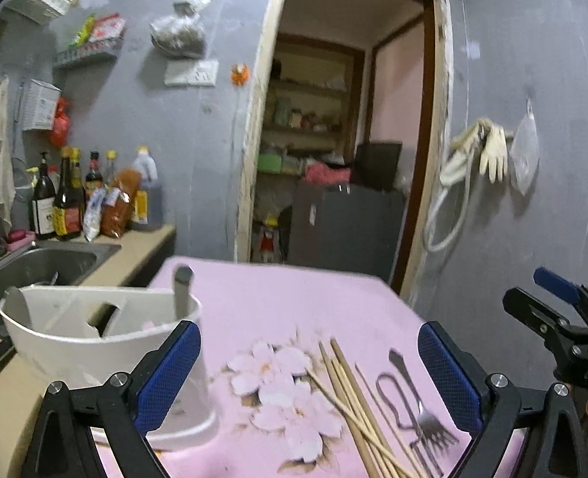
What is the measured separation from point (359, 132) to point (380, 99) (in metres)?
0.361

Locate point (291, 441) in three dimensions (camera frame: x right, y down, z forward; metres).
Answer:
(-0.005, 0.179, 0.184)

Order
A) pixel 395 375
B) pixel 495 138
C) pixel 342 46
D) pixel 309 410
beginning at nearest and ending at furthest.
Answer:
1. pixel 309 410
2. pixel 395 375
3. pixel 495 138
4. pixel 342 46

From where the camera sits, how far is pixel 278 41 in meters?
1.733

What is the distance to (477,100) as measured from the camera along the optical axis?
772 millimetres

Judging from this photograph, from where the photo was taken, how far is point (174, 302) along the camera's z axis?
18.4cm

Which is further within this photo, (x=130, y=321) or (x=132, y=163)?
(x=132, y=163)

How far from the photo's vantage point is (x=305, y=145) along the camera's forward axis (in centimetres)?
207.6

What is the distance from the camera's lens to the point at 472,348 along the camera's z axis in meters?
0.774

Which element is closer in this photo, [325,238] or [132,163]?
[132,163]

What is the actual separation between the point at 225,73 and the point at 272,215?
1509mm

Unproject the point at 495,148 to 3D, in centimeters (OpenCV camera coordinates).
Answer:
(66.4, -31.2, 64.7)

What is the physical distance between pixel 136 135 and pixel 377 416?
933 mm

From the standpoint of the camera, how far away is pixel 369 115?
72.75 inches

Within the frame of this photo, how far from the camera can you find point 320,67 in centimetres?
192.5

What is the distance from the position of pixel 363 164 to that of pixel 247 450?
1685 millimetres

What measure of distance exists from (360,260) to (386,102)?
1.139 m

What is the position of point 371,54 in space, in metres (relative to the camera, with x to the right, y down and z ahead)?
(0.631, -1.578, 1.765)

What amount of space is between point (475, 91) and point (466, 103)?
0.075 metres

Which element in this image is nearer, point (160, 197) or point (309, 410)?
point (309, 410)

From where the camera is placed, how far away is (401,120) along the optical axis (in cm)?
140.3

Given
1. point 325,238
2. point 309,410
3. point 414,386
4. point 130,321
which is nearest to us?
point 130,321

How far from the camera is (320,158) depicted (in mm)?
2066
